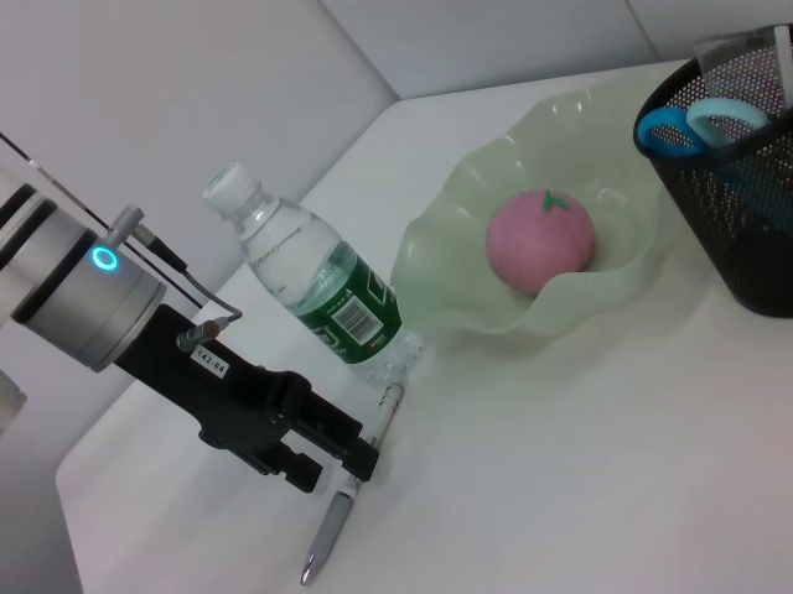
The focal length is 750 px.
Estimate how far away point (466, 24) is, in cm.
73.7
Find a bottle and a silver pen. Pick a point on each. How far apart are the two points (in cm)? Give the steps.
Bottle: pixel (299, 256), depth ≈ 46.6 cm
Silver pen: pixel (342, 501), depth ≈ 44.9 cm
Difference in the image plane ≈ 15.0 cm
Depth difference = 46.6 - 44.9 = 1.7 cm
Total distance = sqrt(difference in the image plane^2 + depth difference^2) = sqrt(15.0^2 + 1.7^2) = 15.1 cm
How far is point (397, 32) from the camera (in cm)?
83.1
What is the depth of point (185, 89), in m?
0.845
